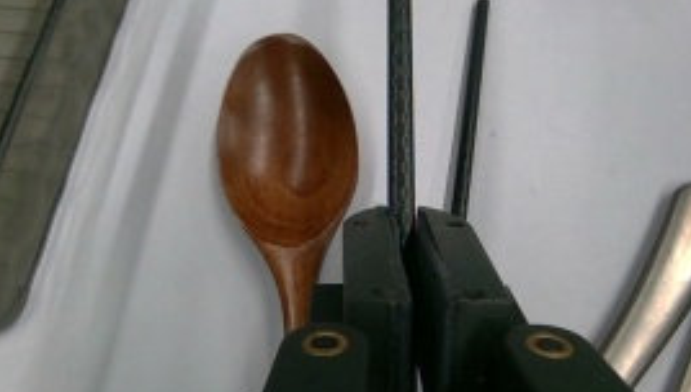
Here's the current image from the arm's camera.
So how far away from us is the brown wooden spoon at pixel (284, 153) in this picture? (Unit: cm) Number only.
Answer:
16.0
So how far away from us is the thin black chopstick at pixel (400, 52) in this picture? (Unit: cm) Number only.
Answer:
11.6
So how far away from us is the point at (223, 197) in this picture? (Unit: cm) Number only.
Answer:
17.5
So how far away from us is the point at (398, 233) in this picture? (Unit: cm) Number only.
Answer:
10.0
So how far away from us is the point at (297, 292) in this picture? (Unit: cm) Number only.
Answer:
14.9
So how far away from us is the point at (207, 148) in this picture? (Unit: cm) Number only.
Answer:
18.2
